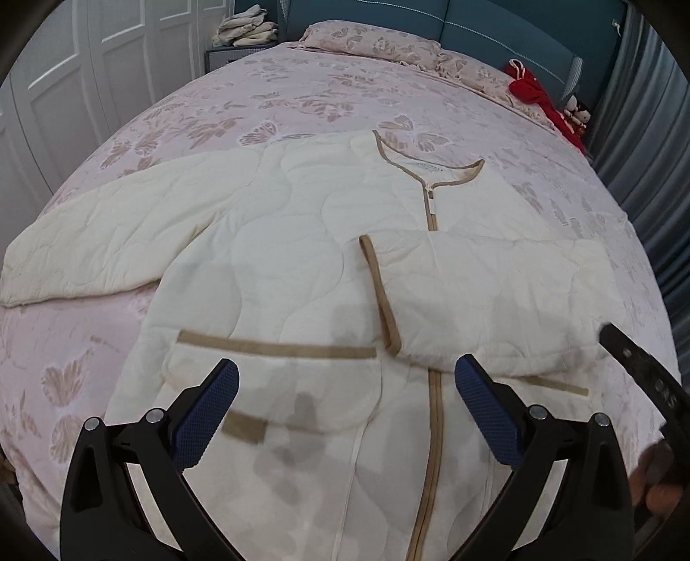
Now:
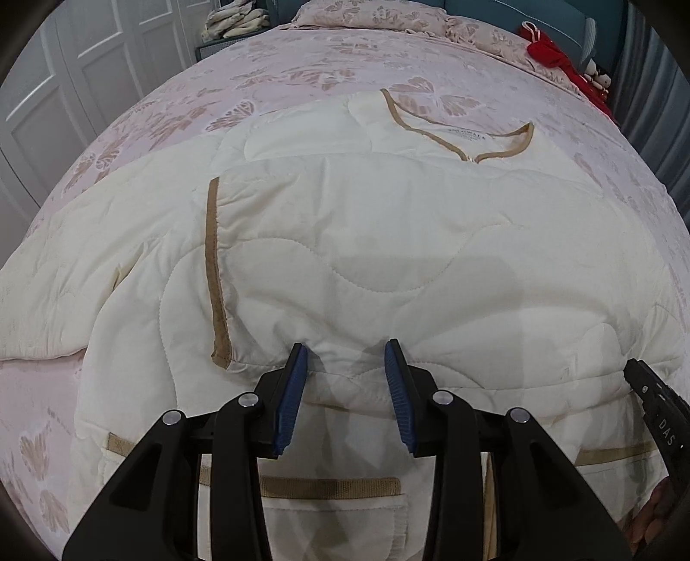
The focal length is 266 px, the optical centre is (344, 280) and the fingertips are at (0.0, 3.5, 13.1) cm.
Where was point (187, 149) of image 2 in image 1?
[234, 155]
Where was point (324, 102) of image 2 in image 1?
[334, 137]
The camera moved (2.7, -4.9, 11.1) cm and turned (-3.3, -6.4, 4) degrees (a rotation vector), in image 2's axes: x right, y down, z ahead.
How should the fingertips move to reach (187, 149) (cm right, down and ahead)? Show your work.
Same point in image 1: (234, 155)
Lens distortion: too large to triangulate
Depth by eye ≈ 19.6 cm
Right of the camera ≈ -14.8 cm
Down from the camera ≈ -12.3 cm
Offset = (right, down, depth) - fingertips = (-14.8, -12.3, 19.6) - (0.0, 3.5, 13.1) = (-14.8, -15.8, 6.5) cm
Would closing now pinch that exact spot? no
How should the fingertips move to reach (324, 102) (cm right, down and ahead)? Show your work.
Same point in image 1: (334, 137)
Lens distortion: large, but it mostly cancels out here
With the camera's turn undone = (334, 137) rotated by (3.3, 6.4, -4) degrees = (353, 117)
Disparity in x = 353 - 324 = 29 px
Pixels from centre = 353 - 344 = 9 px
Depth = (focal length · move right - pixels from centre · move ahead) / disparity = (266 · 2.7 - 9 · 11.1) / 29 = (718.2 - 99.9) / 29 = 618.3 / 29 = 21.3 cm
Right of the camera ≈ -1.9 cm
Down from the camera ≈ -17.0 cm
Offset = (right, down, depth) - fingertips = (-1.9, -17.0, 21.3) - (0.0, 3.5, 13.1) = (-1.9, -20.5, 8.2) cm
Would closing now pinch that exact spot? no
